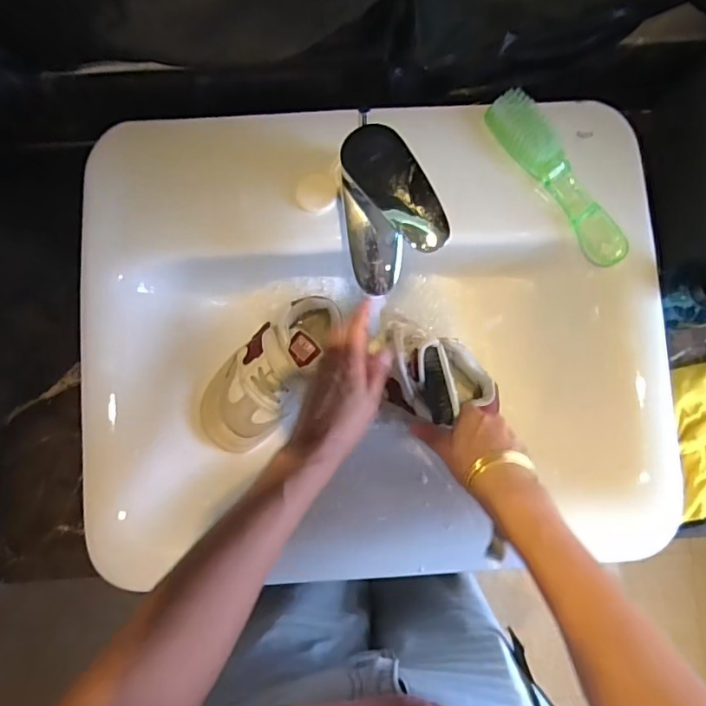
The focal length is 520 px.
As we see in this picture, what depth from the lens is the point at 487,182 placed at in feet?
1.787

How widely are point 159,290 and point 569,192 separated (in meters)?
0.413

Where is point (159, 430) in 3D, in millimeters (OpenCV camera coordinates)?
(-192, 77, 512)

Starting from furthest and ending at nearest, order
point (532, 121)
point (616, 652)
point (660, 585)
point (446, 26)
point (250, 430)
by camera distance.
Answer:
point (660, 585) → point (250, 430) → point (532, 121) → point (446, 26) → point (616, 652)

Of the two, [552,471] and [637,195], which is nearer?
[637,195]

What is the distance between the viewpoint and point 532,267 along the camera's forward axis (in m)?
0.556

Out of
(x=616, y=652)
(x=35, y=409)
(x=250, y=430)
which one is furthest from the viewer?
(x=35, y=409)

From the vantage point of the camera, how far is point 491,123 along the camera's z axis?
1.613 feet

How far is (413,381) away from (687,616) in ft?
3.846

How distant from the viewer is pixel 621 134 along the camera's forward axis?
498 millimetres

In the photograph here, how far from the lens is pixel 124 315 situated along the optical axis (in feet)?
1.665

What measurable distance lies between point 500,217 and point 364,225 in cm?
21.6

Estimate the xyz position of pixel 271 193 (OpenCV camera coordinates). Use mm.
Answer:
(-78, -152, 494)

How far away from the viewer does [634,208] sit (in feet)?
1.621

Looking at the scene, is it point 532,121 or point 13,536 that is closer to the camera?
point 532,121

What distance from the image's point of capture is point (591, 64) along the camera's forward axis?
1.690 feet

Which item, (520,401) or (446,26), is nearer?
(446,26)

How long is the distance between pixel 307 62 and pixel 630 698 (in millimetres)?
551

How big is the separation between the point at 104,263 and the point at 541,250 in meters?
0.443

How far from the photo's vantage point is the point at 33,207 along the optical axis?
59.7 centimetres

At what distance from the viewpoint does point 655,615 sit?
1193 millimetres

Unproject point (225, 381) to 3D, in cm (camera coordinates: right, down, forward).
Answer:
(-13.0, 2.9, 52.9)

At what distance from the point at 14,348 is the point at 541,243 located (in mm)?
603
